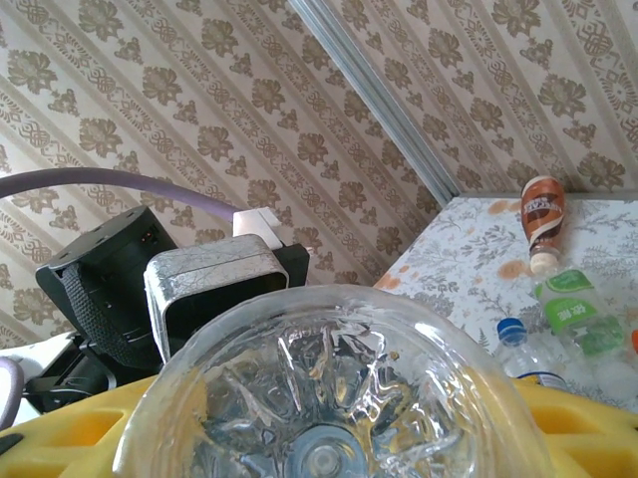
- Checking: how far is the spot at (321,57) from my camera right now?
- About 79.1 cm.
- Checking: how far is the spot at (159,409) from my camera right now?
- About 7.0 cm.
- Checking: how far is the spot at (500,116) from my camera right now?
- About 64.0 cm.
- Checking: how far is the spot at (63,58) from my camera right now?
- About 64.2 cm.
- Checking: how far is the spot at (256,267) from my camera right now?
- About 12.8 cm.
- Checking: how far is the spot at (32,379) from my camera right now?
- About 24.9 cm.
